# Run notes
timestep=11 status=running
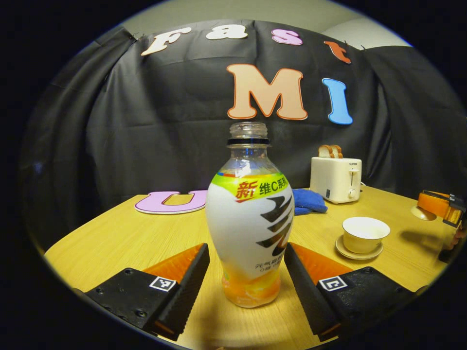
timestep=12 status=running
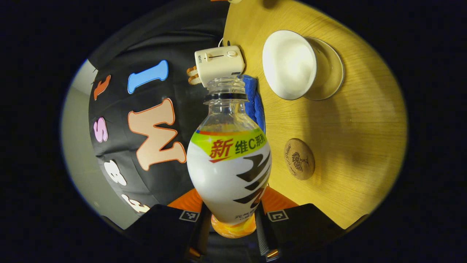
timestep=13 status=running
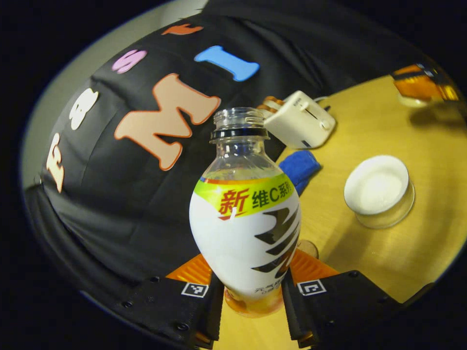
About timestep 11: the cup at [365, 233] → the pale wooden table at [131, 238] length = 45.5 centimetres
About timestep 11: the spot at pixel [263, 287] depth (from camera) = 10.8 centimetres
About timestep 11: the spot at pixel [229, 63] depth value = 56.4 centimetres
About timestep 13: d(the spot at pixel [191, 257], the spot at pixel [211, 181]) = 76.0 centimetres
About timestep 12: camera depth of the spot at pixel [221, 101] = 8.0 centimetres
